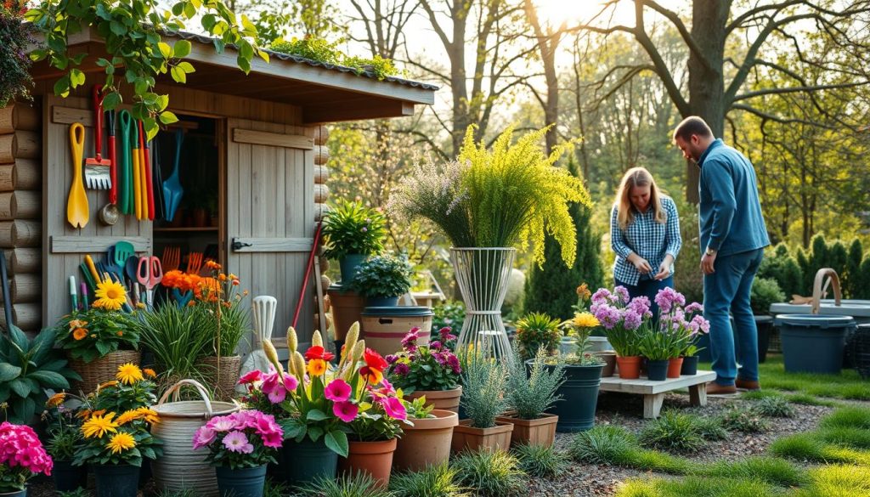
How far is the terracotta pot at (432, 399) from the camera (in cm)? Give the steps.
Edge pixels: (407, 394), (459, 403)
Physical span across the view ≈ 27.6 cm
Span in the image = √((459 − 407)² + (403 − 394)²) = 53 px
Focal length ≈ 880 px
Distance from the camera = focal length × physical span ÷ span in the image = 880 × 27.6 ÷ 53 = 458.3 cm
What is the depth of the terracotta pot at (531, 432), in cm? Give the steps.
Edge pixels: (497, 422), (558, 422)
Physical span across the view ≈ 32.9 cm
Span in the image = 558 − 497 = 61 px
Distance from the camera = focal length × physical span ÷ span in the image = 880 × 32.9 ÷ 61 = 474.6 cm
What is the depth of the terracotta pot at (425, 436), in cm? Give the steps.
Edge pixels: (395, 469), (457, 414)
Physical span across the view ≈ 39.6 cm
Span in the image = √((457 − 395)² + (469 − 414)²) = 83 px
Distance from the camera = focal length × physical span ÷ span in the image = 880 × 39.6 ÷ 83 = 419.9 cm
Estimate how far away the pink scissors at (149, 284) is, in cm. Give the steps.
Edge pixels: (150, 255), (150, 307)
Physical span across the view ≈ 35.3 cm
Span in the image = 307 − 255 = 52 px
Distance from the camera = focal length × physical span ÷ span in the image = 880 × 35.3 ÷ 52 = 597.4 cm
